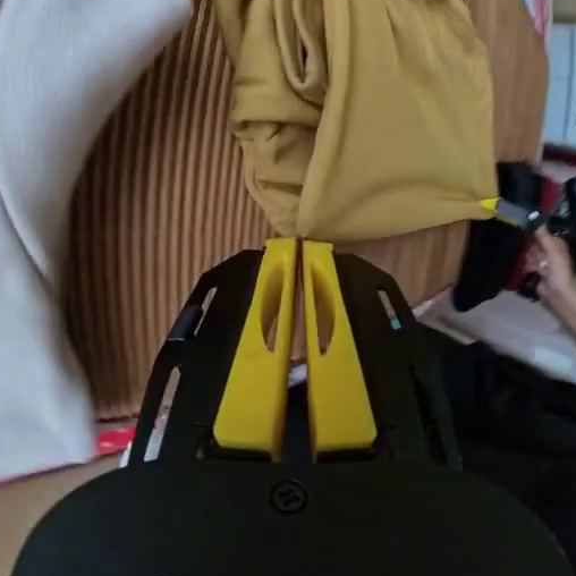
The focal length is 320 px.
Query: Point to the brown ribbed mat.
Result: (129,181)
